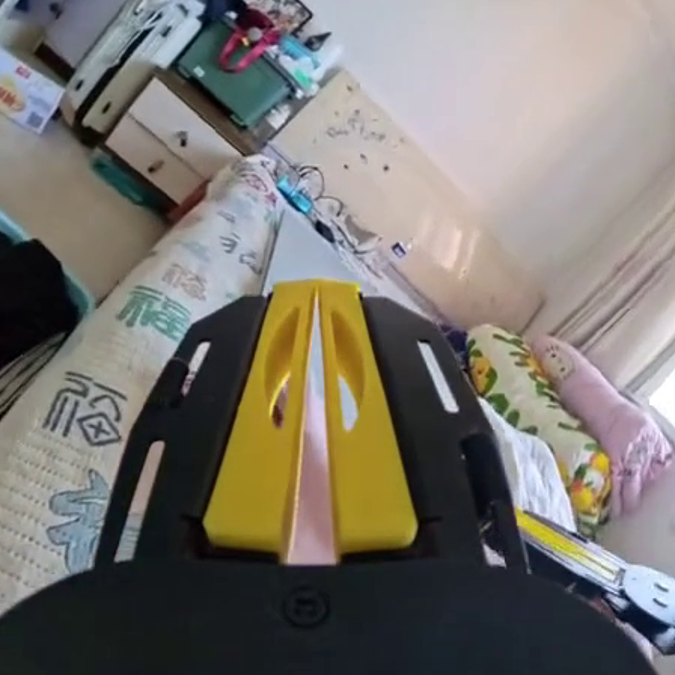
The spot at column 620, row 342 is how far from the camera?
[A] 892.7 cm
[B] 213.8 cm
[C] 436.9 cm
B
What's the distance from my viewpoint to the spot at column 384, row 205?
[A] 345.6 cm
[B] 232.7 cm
B
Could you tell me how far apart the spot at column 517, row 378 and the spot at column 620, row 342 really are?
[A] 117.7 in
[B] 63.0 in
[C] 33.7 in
C
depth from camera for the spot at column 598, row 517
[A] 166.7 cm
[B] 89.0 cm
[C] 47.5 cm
A
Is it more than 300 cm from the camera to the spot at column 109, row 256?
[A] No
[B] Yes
A
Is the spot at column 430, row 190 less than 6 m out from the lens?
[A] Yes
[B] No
A
